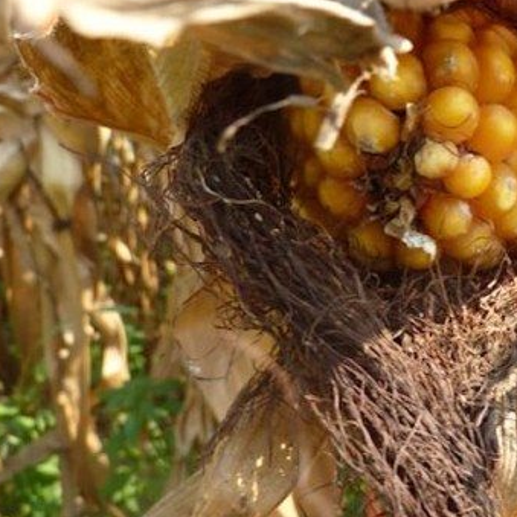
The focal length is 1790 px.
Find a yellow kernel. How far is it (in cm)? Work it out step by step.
Pixel: (476, 246)
Endpoints: (443, 246), (504, 247)
Span in pixels = √((504 - 443)² + (247 - 246)²) = 61 px
True span ≈ 1.0 cm
Depth = focal length · true span / span in pixels = 1790 · 1.0 / 61 = 29.3 cm
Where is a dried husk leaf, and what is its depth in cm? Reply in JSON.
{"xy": [174, 8], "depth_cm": 22.8}
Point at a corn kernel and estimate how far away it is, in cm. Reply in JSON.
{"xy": [450, 115], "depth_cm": 27.9}
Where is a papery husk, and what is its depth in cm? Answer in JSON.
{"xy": [214, 493], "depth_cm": 30.8}
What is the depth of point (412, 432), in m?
0.28
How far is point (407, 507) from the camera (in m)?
0.28
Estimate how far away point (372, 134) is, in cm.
27.8
